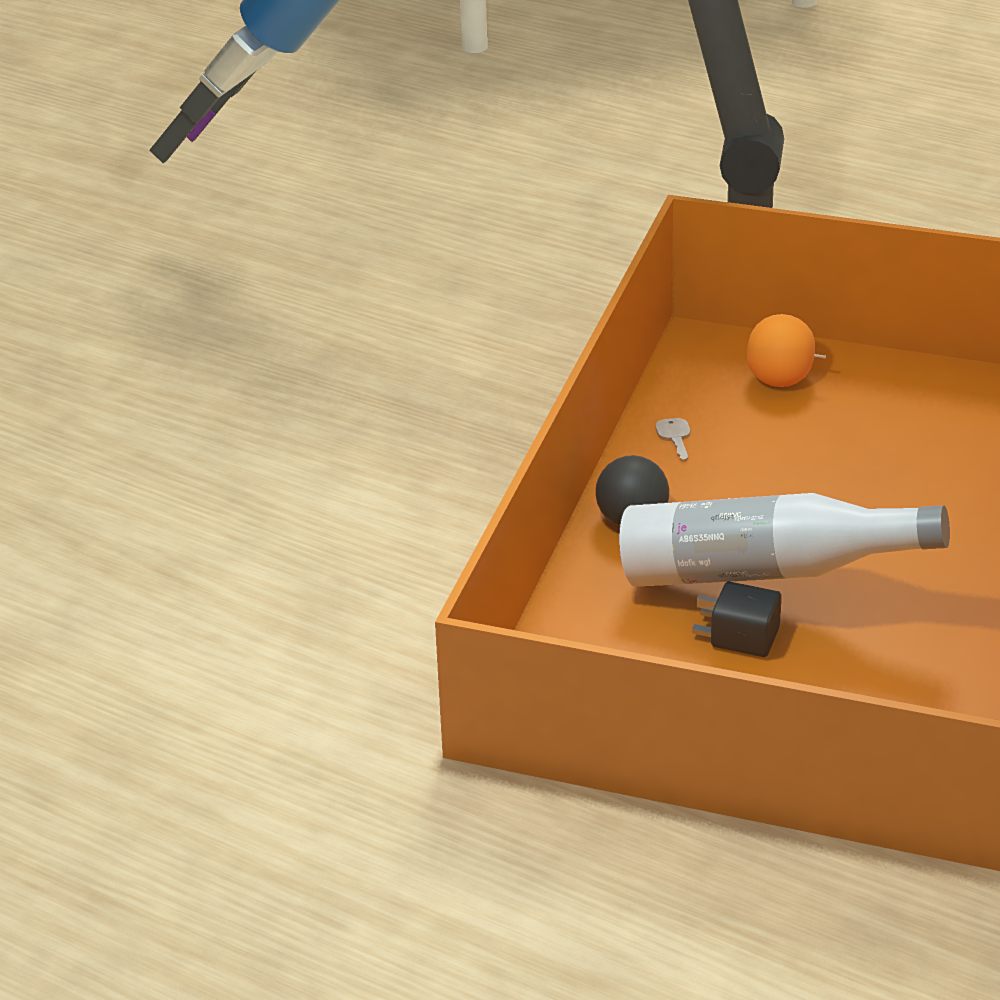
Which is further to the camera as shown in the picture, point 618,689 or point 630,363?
point 630,363

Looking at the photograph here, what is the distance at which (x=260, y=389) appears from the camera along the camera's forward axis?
193.6 cm

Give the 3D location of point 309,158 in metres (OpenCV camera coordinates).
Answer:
(-0.190, -0.341, 2.273)

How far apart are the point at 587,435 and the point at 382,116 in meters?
0.687

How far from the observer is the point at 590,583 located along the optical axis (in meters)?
1.703

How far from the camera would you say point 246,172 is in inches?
88.70

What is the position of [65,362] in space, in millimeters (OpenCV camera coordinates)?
(-378, -120, 1979)

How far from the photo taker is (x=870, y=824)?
4.819ft

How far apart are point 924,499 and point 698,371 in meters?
0.251

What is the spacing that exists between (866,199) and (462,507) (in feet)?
2.014

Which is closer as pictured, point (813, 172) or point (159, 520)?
point (159, 520)

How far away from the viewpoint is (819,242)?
6.292 ft

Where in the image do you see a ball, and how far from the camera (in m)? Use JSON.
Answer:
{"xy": [630, 486], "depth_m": 1.720}

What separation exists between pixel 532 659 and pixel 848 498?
40.7 centimetres

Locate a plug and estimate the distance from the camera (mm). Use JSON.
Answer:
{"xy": [741, 618], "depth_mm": 1612}

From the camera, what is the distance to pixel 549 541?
1.719 m

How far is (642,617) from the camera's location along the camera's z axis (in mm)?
1669

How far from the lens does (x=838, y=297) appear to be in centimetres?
194.3

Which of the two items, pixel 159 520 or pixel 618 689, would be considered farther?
pixel 159 520
